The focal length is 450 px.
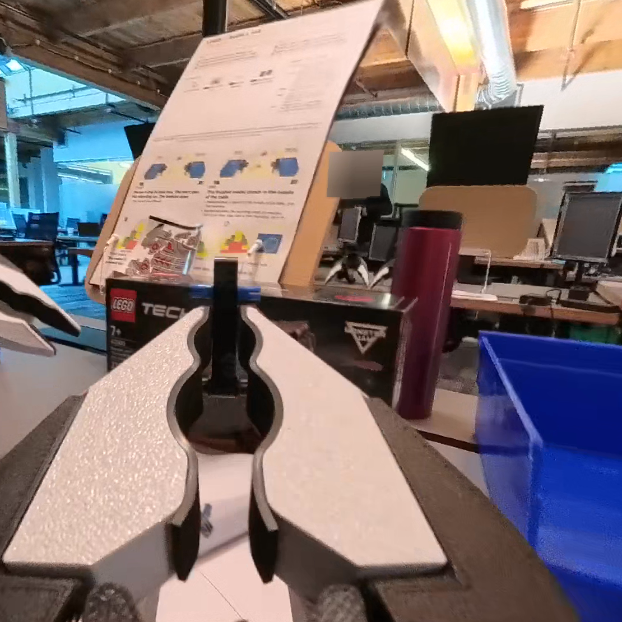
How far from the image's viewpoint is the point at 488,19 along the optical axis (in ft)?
13.98

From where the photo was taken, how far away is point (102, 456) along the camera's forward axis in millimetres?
72

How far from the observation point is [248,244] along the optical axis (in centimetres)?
51.5

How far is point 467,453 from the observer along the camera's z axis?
43.9 centimetres

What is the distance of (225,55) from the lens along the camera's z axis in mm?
680

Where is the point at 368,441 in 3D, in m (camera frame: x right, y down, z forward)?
(0.010, 0.025, 0.085)

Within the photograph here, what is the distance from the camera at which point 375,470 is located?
7.9 cm

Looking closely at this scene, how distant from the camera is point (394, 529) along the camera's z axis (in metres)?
0.07

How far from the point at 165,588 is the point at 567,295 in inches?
69.49

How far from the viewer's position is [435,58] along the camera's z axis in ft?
17.09

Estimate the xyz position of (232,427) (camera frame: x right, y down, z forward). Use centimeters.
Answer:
(-7.0, 10.2, 37.1)

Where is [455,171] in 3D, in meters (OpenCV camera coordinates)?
(0.432, -0.433, 1.632)

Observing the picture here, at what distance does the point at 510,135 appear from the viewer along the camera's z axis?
151.7 cm
